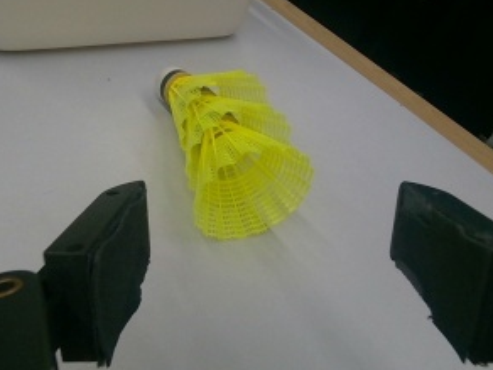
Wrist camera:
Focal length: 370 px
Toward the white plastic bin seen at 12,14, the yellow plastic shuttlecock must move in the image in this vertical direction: up.
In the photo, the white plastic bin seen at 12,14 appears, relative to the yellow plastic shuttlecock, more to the left.
